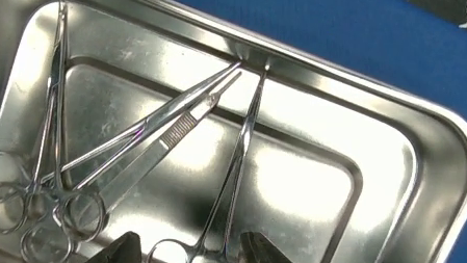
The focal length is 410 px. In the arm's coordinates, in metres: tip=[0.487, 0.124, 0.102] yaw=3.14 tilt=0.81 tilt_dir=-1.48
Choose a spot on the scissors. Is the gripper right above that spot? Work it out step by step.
Scissors: at (197, 251)
Spot straight below the gripper: (204, 213)
Offset right in the picture ≈ -0.004 m
Offset up in the picture ≈ -0.021 m
Picture right, in the arm's axes = (cos(yaw), sin(yaw)) = (cos(3.14), sin(3.14)) = (-1.000, 0.002)
Picture up, in the arm's axes = (-sin(yaw), cos(yaw)) = (-0.002, -1.000)
Move = offset right × picture right + offset up × picture up = -0.004 × (-1.000, 0.002) + (-0.021) × (-0.002, -1.000) = (0.004, 0.021) m
Target = tip + move = (0.487, 0.124) + (0.004, 0.021) = (0.491, 0.145) m
Distance to move = √(0.004² + 0.021²) = 0.021 m
Lined up (within 0.02 m)? 0.021 ≥ 0.02, so no
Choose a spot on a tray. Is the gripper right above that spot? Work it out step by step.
Tray: at (363, 179)
Spot straight below the gripper: (204, 213)
Offset right in the picture ≈ 0.084 m
Offset up in the picture ≈ 0.019 m
Picture right, in the arm's axes = (cos(yaw), sin(yaw)) = (cos(3.14), sin(3.14)) = (-1.000, 0.002)
Picture up, in the arm's axes = (-sin(yaw), cos(yaw)) = (-0.002, -1.000)
Move = offset right × picture right + offset up × picture up = 0.084 × (-1.000, 0.002) + 0.019 × (-0.002, -1.000) = (-0.084, -0.019) m
Target = tip + move = (0.487, 0.124) + (-0.084, -0.019) = (0.403, 0.105) m
Distance to move = √((-0.084)² + (-0.019)²) = 0.086 m
Lined up (within 0.02 m)? 0.086 ≥ 0.02, so no
